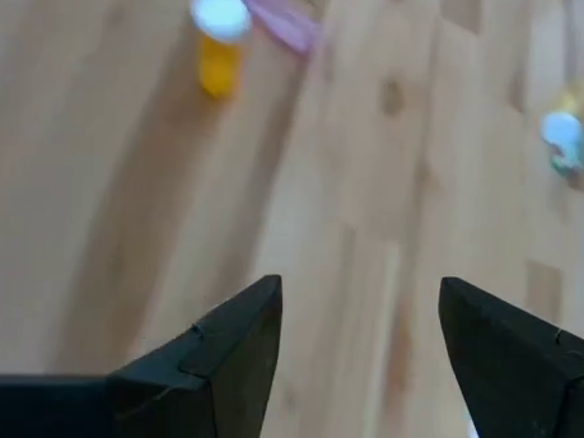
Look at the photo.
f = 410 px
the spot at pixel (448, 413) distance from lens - 23.4 centimetres
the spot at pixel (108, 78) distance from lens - 26.3 centimetres
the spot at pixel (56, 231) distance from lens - 22.7 centimetres
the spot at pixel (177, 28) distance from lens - 28.5 centimetres
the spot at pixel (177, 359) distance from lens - 6.4 centimetres
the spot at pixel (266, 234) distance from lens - 24.9 centimetres
